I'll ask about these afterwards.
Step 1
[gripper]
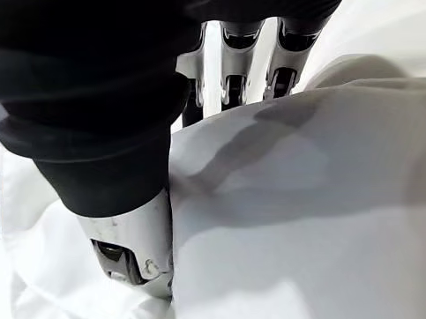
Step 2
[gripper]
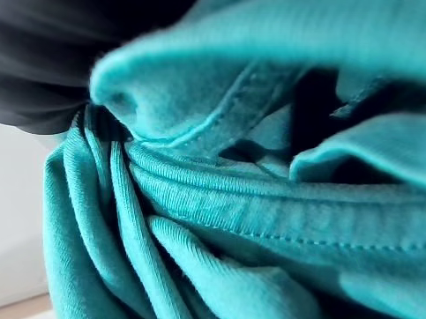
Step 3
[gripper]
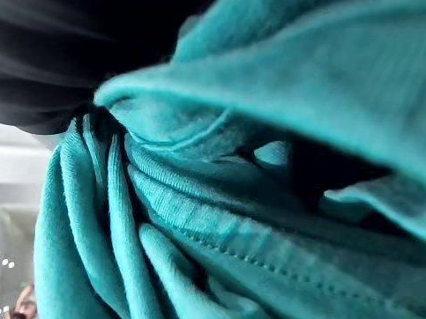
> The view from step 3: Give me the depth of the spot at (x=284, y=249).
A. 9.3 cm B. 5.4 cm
B.
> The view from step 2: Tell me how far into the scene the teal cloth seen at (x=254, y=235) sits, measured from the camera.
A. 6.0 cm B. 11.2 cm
A.
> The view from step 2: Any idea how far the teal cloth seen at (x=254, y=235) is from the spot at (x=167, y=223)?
2.1 cm
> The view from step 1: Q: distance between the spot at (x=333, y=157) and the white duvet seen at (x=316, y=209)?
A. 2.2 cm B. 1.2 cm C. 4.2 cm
A.
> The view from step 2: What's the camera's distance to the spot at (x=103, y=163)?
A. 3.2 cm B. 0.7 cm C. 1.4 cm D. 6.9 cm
D.
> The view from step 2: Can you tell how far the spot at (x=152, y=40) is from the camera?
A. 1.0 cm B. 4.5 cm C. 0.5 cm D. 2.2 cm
B.
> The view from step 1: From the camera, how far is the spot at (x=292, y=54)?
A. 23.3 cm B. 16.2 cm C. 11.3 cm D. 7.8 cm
C.
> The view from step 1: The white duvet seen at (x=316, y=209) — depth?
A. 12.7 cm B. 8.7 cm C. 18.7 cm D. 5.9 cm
B.
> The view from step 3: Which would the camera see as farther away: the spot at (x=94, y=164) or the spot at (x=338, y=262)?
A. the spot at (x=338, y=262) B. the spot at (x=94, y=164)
B.
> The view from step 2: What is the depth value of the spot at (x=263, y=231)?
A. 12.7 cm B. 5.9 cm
B.
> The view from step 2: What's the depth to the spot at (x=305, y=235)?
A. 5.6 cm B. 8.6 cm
A.
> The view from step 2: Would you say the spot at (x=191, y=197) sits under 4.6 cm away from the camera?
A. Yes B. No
B.
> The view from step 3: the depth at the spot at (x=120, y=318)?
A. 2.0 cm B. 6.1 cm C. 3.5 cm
B.
